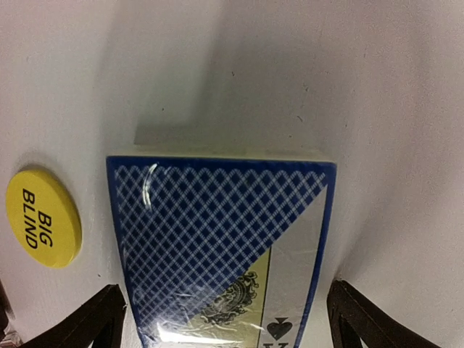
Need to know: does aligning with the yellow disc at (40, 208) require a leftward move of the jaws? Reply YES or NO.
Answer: YES
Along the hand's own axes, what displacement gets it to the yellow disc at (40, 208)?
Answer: 8.3 cm to the left / 3.4 cm up / 1.5 cm forward
